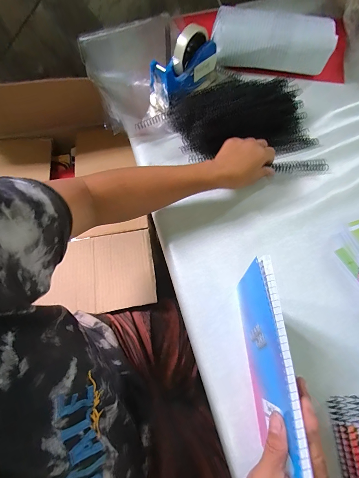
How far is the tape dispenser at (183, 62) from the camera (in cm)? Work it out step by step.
Opposite edges: (207, 34), (152, 92)
Actual span ≈ 16.5 cm
Span in pixels = √((207 − 152)² + (92 − 34)²) = 80 px
Focal length ≈ 250 px
Depth = focal length × actual span ÷ span in pixels = 250 × 16.5 ÷ 80 = 51.6 cm
